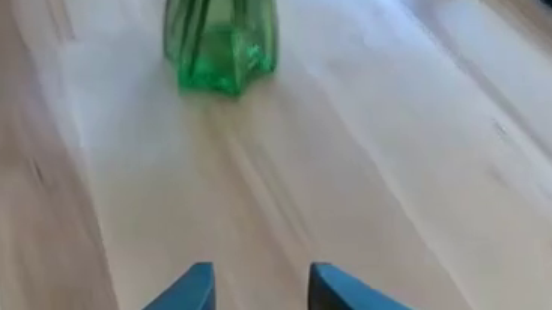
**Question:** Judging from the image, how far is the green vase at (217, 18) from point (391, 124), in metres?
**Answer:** 0.105

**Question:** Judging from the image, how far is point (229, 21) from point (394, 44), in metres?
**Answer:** 0.115

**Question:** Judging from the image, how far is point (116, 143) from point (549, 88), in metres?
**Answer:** 0.246

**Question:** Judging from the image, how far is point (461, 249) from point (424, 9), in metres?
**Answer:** 0.183

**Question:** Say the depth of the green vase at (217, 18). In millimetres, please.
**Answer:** 247

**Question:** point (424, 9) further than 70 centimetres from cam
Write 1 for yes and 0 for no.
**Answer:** 0

